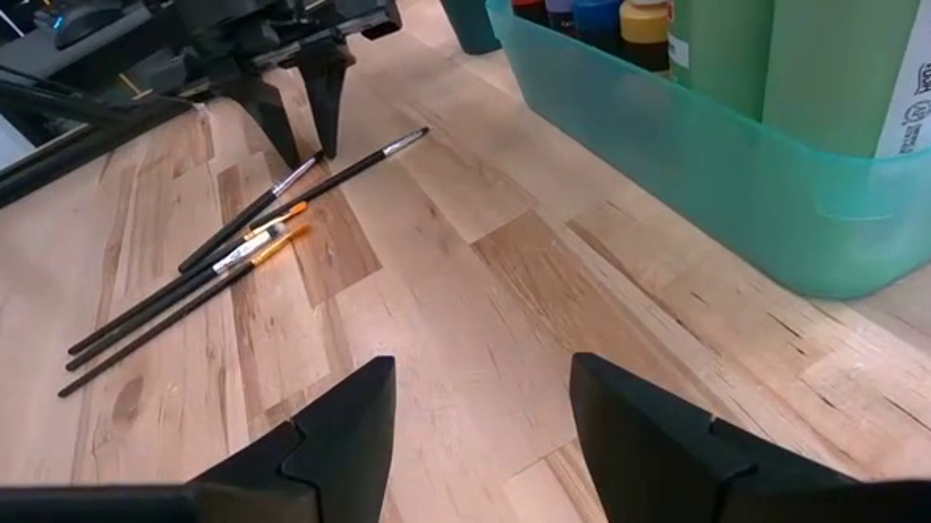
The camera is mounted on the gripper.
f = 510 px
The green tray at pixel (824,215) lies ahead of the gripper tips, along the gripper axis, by 5.2 centimeters.
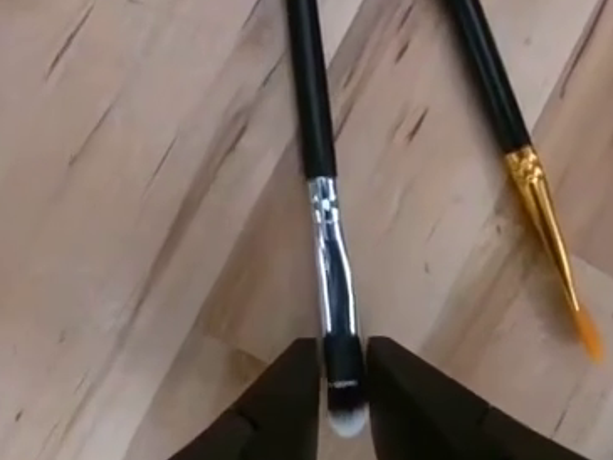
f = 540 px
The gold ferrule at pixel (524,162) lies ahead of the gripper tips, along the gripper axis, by 0.8 centimeters.
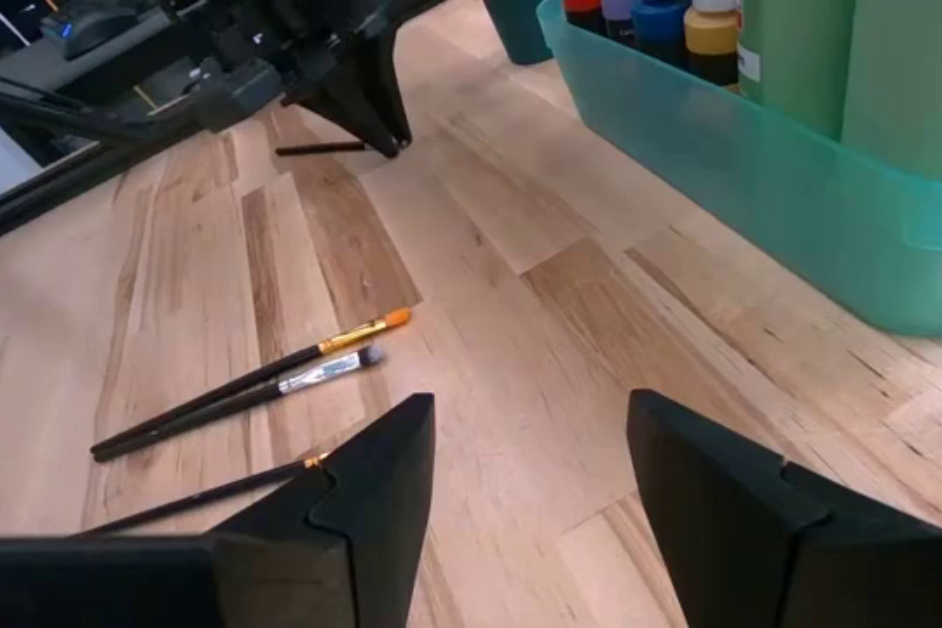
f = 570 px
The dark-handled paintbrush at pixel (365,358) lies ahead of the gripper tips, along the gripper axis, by 13.9 centimeters.
